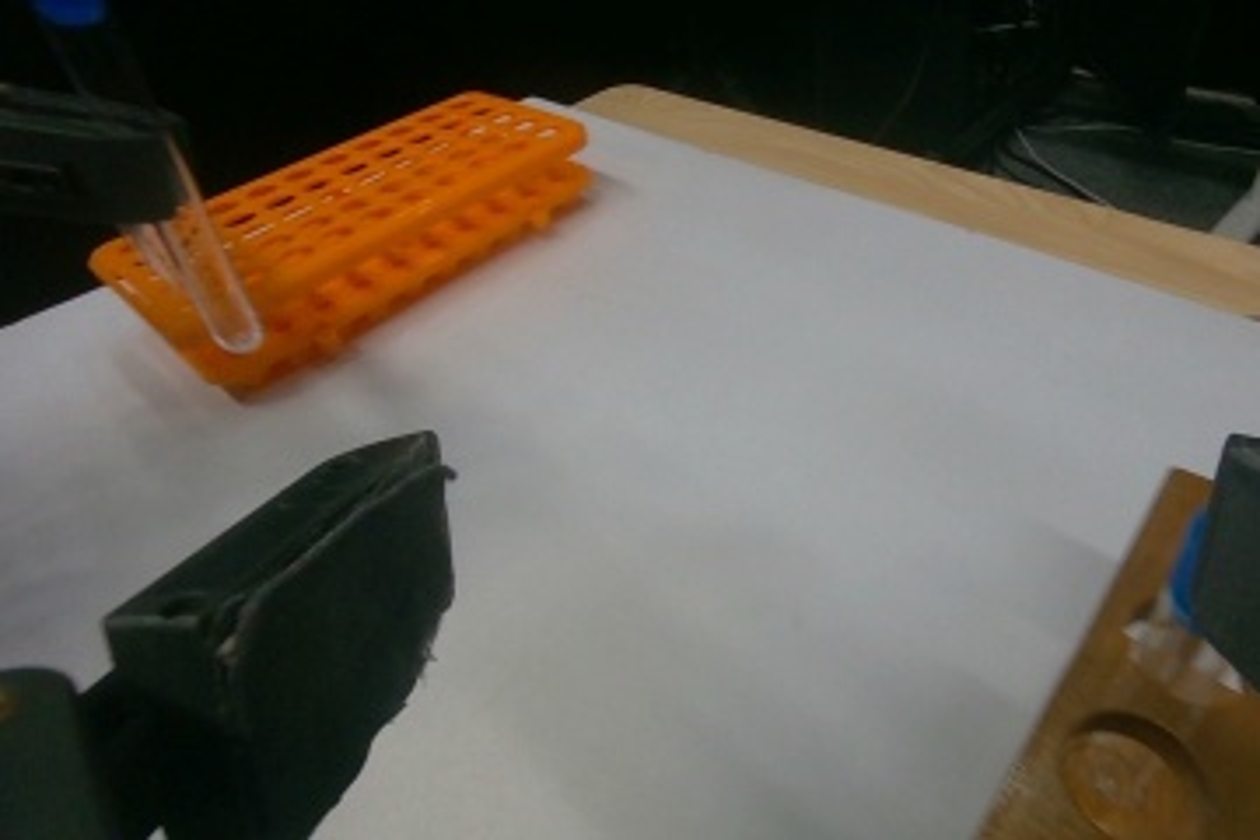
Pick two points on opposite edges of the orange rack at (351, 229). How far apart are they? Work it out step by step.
Physical size ~ 22.8 cm
Edges: (157, 326), (579, 148)
Size in the image = sqrt((579 - 157)**2 + (326 - 148)**2) = 458 px
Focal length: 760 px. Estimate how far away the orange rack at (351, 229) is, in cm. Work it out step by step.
Distance from the camera = focal length * physical size / size in the image = 760 * 22.8 / 458 = 37.8 cm
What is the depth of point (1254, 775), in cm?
12.6
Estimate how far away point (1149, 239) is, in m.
0.422
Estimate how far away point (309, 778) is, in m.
0.063
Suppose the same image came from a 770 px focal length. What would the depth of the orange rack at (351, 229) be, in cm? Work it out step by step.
Distance from the camera = focal length * physical size / size in the image = 770 * 22.8 / 458 = 38.3 cm
